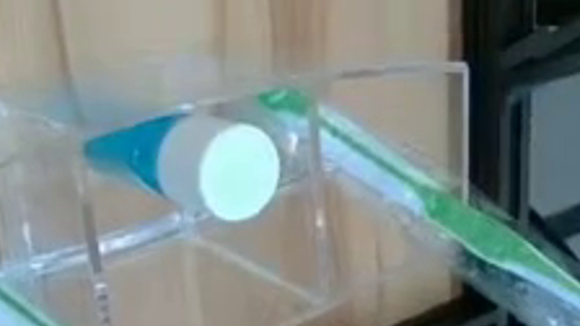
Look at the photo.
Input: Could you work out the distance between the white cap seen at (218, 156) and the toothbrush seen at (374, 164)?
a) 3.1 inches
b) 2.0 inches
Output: a) 3.1 inches
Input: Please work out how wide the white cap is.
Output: 0.8 inches
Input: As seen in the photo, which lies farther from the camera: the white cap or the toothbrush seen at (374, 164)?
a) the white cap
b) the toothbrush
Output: b) the toothbrush
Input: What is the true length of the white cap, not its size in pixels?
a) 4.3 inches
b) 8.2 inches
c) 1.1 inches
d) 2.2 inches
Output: c) 1.1 inches
